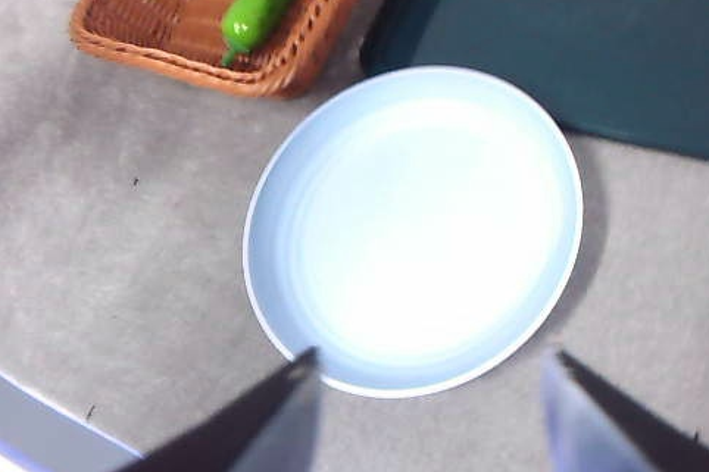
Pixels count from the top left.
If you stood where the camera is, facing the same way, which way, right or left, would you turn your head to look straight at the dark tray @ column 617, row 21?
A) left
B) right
B
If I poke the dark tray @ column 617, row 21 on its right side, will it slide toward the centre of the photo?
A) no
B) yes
B
